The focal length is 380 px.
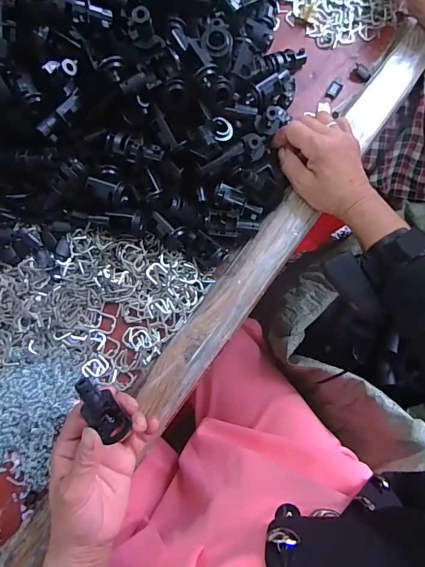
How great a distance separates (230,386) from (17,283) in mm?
275

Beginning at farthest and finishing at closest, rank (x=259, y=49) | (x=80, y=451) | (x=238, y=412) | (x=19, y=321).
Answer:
(x=238, y=412)
(x=259, y=49)
(x=19, y=321)
(x=80, y=451)

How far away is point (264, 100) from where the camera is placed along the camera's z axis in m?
0.38

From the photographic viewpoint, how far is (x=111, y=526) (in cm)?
30.2

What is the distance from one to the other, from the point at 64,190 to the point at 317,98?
298 millimetres

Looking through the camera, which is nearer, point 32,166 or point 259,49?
point 32,166

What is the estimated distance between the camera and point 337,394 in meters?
0.49

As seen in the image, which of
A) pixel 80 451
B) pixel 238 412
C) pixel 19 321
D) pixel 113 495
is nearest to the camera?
pixel 80 451

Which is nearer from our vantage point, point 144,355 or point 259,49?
point 144,355

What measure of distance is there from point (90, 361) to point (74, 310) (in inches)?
2.03

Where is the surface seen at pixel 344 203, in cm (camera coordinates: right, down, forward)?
(12.7, -7.7, 35.9)

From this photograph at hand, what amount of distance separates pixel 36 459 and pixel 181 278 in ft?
0.69

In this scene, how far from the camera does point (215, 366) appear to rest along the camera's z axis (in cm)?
48.9

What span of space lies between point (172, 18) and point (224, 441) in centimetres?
43.7

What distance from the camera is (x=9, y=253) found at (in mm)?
358

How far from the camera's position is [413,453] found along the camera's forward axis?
48.9cm

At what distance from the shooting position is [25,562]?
31.8cm

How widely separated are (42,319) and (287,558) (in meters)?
0.28

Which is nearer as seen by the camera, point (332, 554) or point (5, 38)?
point (332, 554)

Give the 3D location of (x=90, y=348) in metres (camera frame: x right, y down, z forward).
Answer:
(-0.118, 0.063, 0.362)

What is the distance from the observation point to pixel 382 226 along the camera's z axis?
34.9cm

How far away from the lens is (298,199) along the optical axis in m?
0.39

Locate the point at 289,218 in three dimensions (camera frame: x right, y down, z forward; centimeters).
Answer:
(8.0, -6.7, 38.8)
